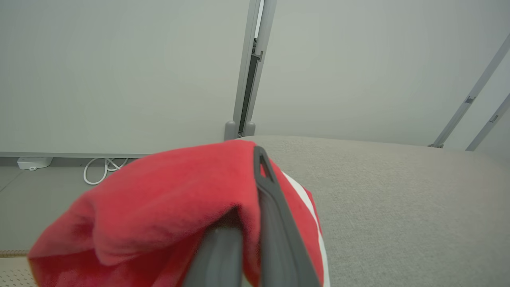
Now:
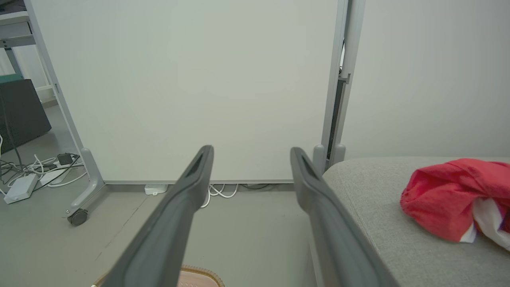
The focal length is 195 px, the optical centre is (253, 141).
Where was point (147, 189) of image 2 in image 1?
[21, 162]
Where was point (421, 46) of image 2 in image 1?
[328, 35]
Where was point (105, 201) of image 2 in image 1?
out of view
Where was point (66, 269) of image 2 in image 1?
out of view
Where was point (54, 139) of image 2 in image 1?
out of view
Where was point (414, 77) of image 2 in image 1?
[319, 65]
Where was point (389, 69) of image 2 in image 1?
[299, 53]
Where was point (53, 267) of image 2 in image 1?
out of view
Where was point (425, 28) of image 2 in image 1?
[333, 19]
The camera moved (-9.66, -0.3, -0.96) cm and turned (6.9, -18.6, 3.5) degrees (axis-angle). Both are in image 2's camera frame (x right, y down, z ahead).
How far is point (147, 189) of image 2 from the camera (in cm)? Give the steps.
Match in image 1: (21, 162)
Lens distortion: too large to triangulate
Estimated depth ~ 87.7 cm
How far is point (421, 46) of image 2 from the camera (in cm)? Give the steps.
Match in image 1: (328, 35)
Lens distortion: too large to triangulate
Estimated depth ~ 57.7 cm
